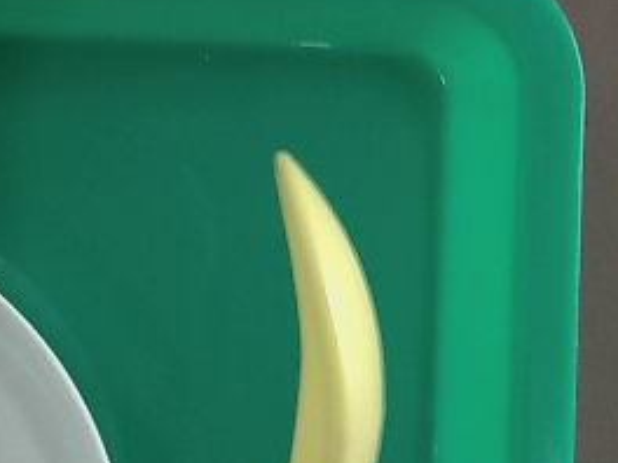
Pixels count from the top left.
Q: What's the distance to pixel (483, 372) from the camera position?
A: about 26.9 centimeters
Q: What's the distance to pixel (246, 394) from the camera position?
A: about 27.7 centimeters
Q: What's the distance to pixel (406, 113) from the camera position?
A: about 27.9 centimeters
Q: What's the distance to pixel (57, 242) from the camera position?
A: about 26.9 centimeters
Q: What's the distance to pixel (338, 452) from the camera position?
A: about 14.8 centimeters
Q: What's the distance to pixel (499, 452) from the camera position?
A: about 26.5 centimeters
Q: Please tell me the depth of pixel (434, 242) as seen from the camera.
A: about 28.1 centimeters
Q: What's the length of the vector from pixel (483, 372) to pixel (338, 452)?
A: about 12.7 centimeters
